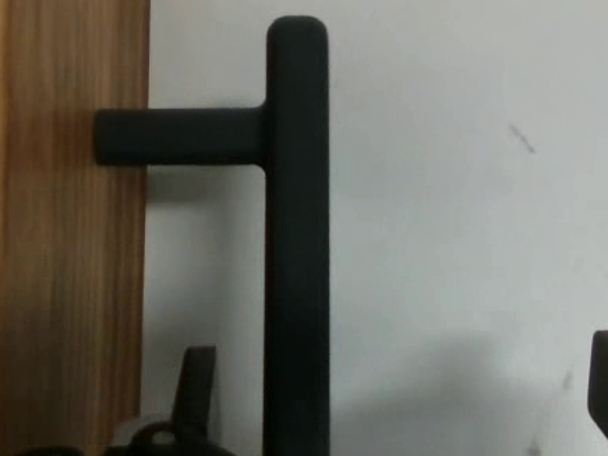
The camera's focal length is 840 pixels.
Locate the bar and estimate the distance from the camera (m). 297,253, 0.18 metres
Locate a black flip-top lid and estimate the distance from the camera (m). not in frame
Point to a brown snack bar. not in frame
